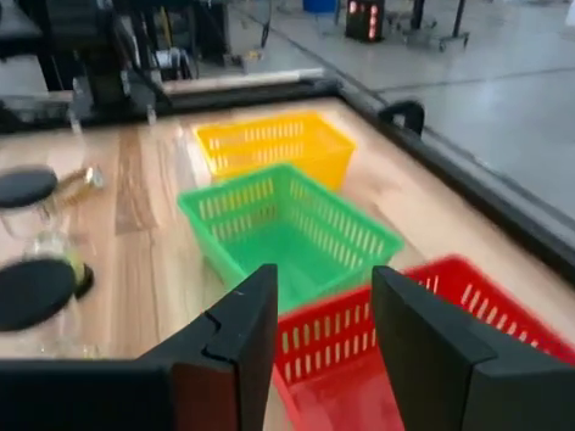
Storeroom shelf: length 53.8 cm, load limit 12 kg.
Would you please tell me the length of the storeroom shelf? The storeroom shelf is 53.8 cm long.
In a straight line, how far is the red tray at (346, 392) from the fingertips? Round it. Around 17 cm, I'd say.
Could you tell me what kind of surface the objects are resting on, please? They are resting on a light brown wooden tabletop.
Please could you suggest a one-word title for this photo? Baskets
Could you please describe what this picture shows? A dark gripper is held over a wooden table with red, green and yellow plastic baskets in a row, and some clear jars with black lids stand to the left.
